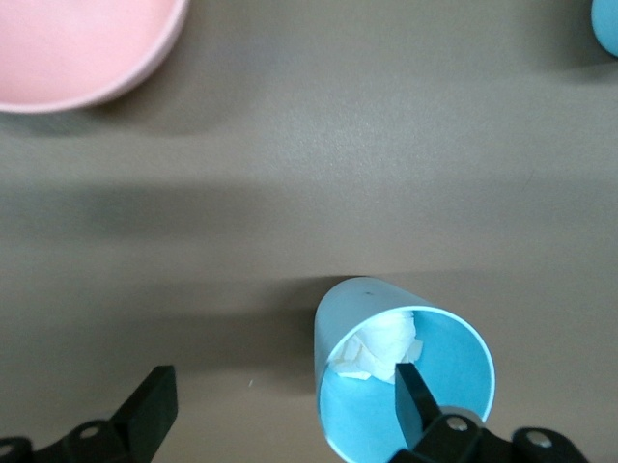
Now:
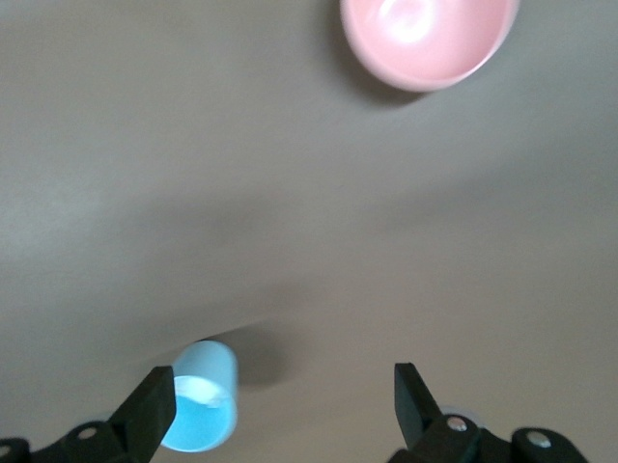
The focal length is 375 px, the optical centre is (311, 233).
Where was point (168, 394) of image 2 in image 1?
on the gripper
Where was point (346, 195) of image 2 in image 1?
out of view
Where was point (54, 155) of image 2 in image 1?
out of view
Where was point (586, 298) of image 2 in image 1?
out of view
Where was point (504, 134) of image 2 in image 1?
[206, 243]
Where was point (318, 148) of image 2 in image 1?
out of view
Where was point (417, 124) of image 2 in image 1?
[47, 180]
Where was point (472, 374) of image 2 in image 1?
out of view
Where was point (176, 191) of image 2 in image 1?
out of view
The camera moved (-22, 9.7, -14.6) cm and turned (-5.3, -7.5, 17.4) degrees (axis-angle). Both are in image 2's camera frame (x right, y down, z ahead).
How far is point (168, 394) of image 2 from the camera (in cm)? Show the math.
Same point in image 1: it moves with the camera, so can't triangulate
Depth by eye ≈ 14.3 cm
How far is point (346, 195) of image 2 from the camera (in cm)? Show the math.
Same point in image 1: out of view, so can't triangulate
Depth by eye ≈ 37.0 cm
